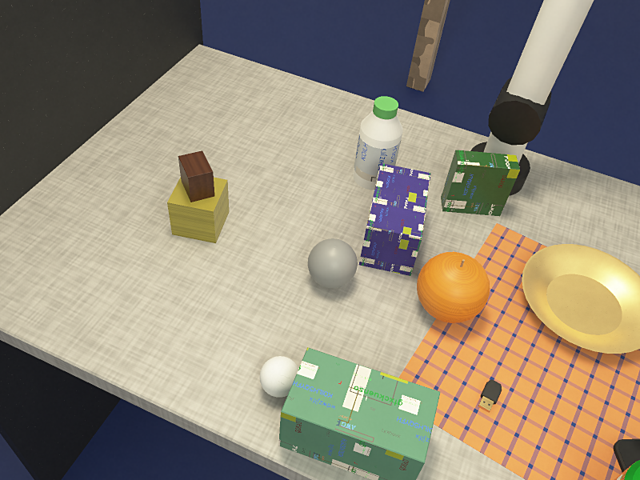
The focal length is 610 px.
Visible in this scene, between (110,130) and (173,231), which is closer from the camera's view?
(173,231)

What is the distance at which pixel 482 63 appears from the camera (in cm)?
219.9

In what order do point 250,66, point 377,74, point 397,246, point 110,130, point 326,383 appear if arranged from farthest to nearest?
1. point 377,74
2. point 250,66
3. point 110,130
4. point 397,246
5. point 326,383

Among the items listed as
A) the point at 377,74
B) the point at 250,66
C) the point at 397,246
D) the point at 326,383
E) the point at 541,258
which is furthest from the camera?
the point at 377,74

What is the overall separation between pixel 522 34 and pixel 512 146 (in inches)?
70.93

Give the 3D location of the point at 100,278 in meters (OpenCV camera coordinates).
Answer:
(-0.249, 0.044, 0.687)

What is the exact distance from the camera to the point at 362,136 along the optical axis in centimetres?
77.0

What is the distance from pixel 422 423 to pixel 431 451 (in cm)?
7.7

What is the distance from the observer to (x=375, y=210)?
0.695 metres

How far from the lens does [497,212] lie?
0.798 m

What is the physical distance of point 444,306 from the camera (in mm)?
640

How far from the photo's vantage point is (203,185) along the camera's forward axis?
2.261ft

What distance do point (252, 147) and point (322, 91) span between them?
17.8 centimetres

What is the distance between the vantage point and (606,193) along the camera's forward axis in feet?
2.796

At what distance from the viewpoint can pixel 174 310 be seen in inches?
26.21

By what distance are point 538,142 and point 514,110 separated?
4.170 ft

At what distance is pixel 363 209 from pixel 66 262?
14.46 inches

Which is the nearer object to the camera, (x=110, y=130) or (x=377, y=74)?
(x=110, y=130)

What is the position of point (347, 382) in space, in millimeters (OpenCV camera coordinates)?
(25, 127, 543)

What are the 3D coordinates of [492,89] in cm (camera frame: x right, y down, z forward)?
(59.5, -52.0, 209.4)

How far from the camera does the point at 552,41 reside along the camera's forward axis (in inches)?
26.40

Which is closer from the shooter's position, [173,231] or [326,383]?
[326,383]

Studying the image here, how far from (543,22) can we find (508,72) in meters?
1.608
